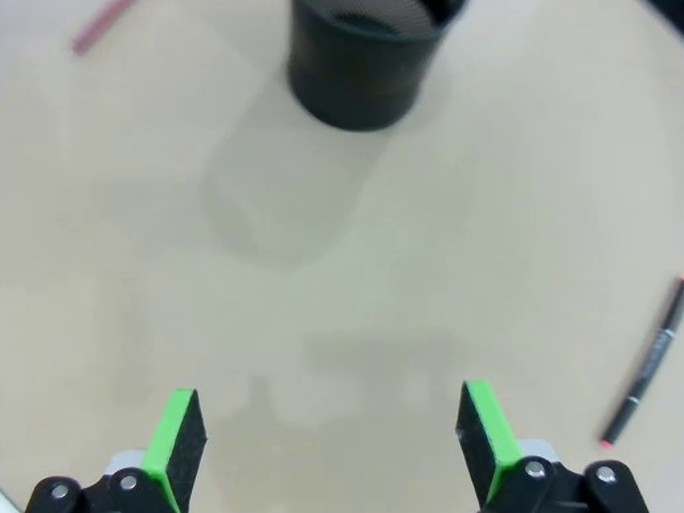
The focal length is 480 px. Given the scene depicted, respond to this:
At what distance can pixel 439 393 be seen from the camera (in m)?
0.26

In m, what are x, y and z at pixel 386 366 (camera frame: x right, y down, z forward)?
(0.025, 0.060, 0.256)

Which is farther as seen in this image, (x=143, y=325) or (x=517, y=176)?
(x=517, y=176)

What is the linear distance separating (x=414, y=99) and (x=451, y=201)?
65mm

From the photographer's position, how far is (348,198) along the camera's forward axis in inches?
10.54

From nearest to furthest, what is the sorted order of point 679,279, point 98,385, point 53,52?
point 98,385, point 53,52, point 679,279

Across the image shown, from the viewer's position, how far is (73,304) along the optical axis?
0.801ft

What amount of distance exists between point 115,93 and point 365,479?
272 mm

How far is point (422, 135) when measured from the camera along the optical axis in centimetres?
27.8

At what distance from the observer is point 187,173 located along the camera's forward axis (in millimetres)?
261

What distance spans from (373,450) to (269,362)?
0.07 m

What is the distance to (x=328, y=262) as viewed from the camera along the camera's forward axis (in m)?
0.26

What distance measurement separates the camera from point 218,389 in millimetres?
246

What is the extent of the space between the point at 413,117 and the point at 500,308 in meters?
0.12

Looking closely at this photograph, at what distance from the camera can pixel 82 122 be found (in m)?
0.26

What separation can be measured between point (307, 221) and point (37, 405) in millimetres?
194

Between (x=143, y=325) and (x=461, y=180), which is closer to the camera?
(x=143, y=325)

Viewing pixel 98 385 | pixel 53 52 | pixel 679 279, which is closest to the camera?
pixel 98 385

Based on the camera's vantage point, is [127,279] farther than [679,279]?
No

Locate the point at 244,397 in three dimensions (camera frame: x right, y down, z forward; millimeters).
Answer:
(-52, 76, 247)

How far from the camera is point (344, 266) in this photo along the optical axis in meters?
0.26

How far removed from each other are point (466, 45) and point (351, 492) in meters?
0.28

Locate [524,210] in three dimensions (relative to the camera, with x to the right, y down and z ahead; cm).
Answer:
(11.1, -2.8, 27.8)
